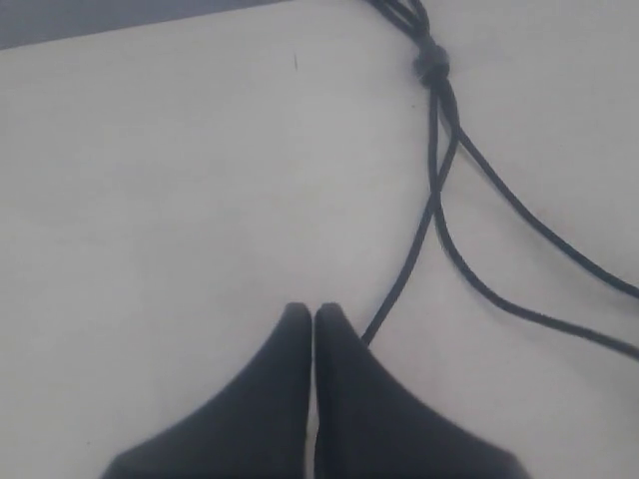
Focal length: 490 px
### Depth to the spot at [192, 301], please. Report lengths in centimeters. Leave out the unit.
35.3

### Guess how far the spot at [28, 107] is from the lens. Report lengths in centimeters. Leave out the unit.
43.1

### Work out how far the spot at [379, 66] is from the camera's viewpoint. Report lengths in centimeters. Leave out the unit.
46.6

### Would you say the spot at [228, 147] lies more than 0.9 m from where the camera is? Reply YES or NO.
NO

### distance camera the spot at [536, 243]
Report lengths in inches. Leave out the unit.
15.0

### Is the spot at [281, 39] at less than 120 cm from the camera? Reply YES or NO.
YES

